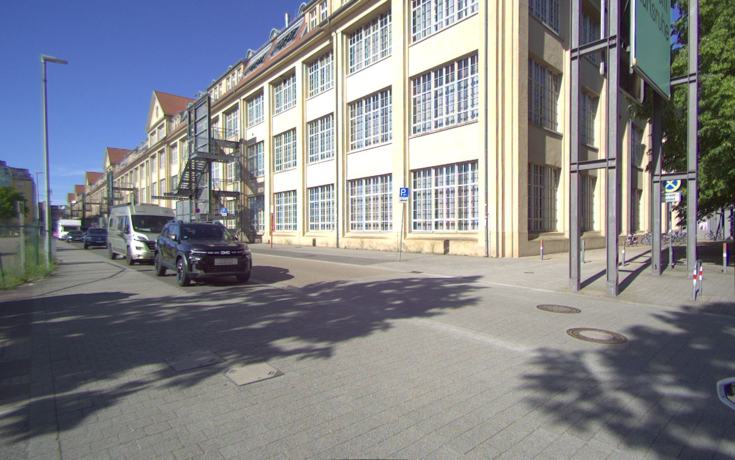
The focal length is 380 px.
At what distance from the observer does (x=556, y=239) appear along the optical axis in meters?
20.9

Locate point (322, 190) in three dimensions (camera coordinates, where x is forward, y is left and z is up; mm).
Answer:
(30067, 3793, 3216)

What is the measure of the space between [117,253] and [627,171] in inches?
1463

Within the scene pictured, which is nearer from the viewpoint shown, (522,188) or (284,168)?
(522,188)

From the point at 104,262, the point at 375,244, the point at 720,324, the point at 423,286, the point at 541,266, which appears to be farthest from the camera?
the point at 375,244

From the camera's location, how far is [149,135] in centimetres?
7143

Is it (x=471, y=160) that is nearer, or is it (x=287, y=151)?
(x=471, y=160)

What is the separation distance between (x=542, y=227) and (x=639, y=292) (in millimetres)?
12673

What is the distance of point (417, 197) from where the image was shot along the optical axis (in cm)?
2219

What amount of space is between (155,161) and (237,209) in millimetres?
34697

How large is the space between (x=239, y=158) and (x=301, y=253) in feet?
78.8

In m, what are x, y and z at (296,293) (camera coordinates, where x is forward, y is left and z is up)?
(8.68, 1.70, -1.34)

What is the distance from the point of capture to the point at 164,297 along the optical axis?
7973 mm

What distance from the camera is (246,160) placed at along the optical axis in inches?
1600

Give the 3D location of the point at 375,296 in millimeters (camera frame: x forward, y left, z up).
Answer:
(8363, -116, -1349)

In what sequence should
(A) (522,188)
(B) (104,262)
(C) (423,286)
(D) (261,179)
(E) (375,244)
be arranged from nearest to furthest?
(C) (423,286), (B) (104,262), (A) (522,188), (E) (375,244), (D) (261,179)

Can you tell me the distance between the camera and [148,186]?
235ft

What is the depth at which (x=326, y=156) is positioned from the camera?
1153 inches

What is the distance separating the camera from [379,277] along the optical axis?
10.8 metres

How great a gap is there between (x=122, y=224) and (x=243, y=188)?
25820mm

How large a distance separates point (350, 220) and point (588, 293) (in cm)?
1910

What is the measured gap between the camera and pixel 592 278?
427 inches

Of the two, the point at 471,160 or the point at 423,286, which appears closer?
the point at 423,286
